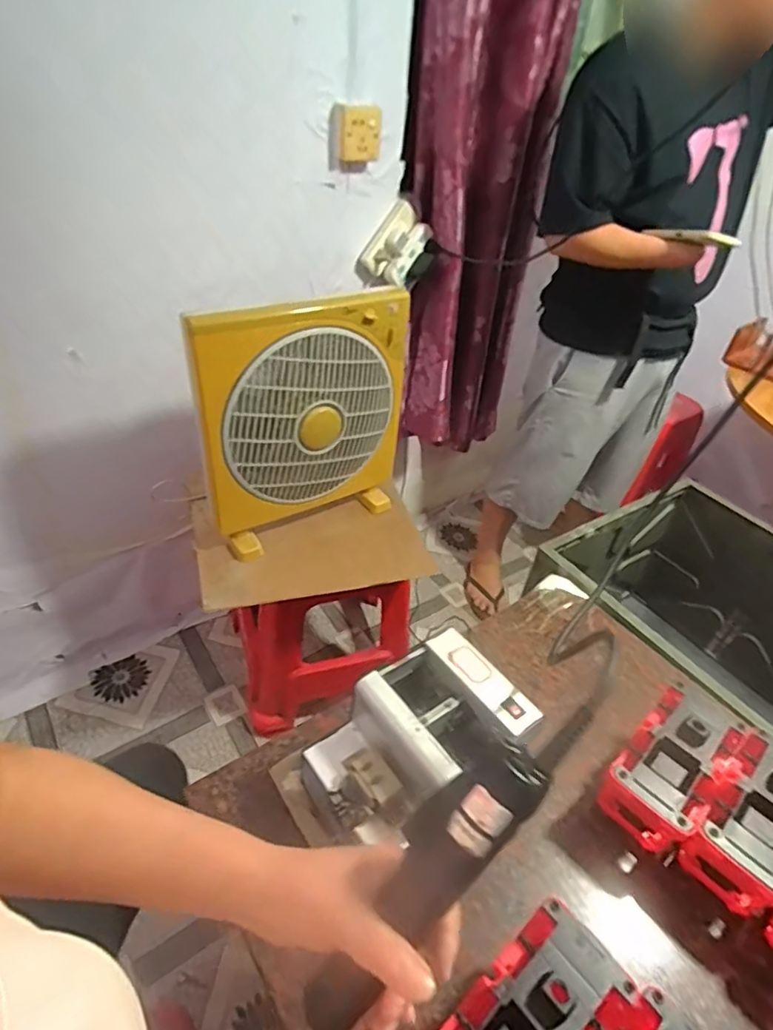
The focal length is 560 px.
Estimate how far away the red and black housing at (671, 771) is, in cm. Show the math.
Endpoints: (727, 717), (634, 842)
Real span ≈ 15.6 cm
Apparent span = √((727 - 634)² + (842 - 717)²) = 156 px
Distance from the camera = focal length × real span / apparent span = 560 × 15.6 / 156 = 56.0 cm
